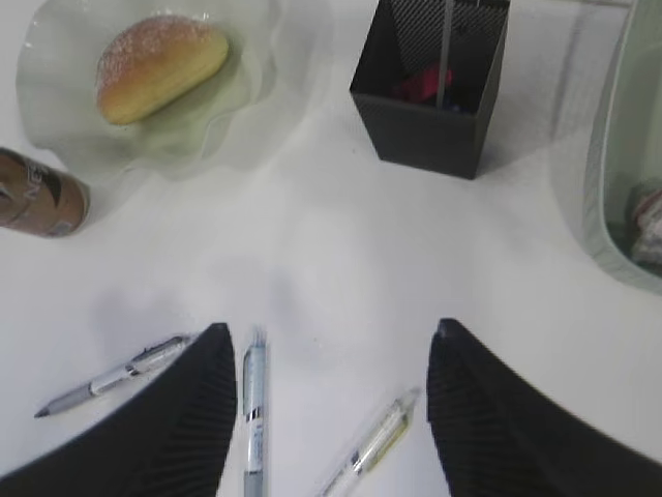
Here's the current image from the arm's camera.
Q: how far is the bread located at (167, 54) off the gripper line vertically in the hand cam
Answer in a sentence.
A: That's 34 mm up, gripper frame.
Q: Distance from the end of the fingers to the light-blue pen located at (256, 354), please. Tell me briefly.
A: Looks like 255 mm.
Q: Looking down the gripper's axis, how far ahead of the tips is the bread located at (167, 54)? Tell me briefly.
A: About 308 mm along the axis.
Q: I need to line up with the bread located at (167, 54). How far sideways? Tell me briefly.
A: 115 mm to the left, more or less.
